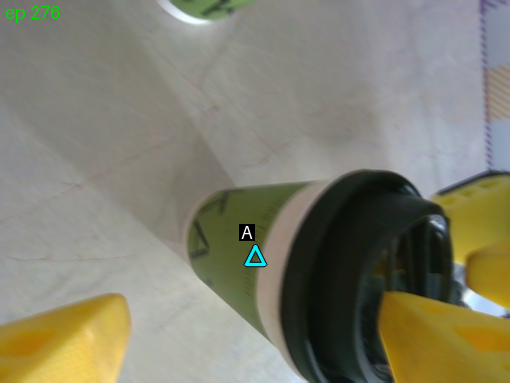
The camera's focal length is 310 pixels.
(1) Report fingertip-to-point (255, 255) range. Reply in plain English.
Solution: Close to 3.2 cm.
